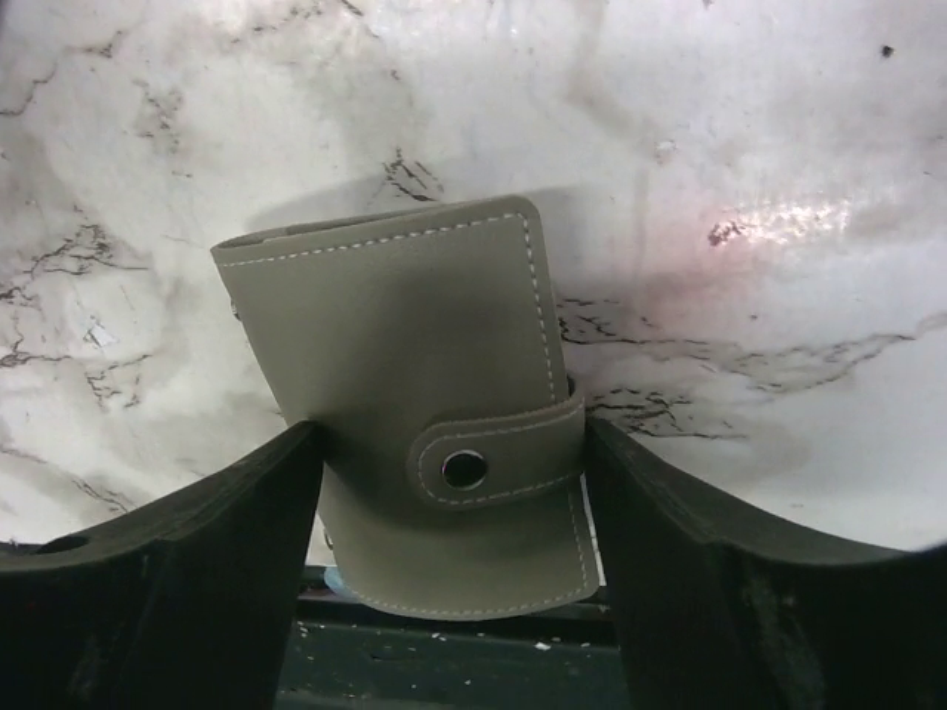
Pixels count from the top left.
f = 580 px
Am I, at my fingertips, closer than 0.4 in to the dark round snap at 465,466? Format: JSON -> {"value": false}
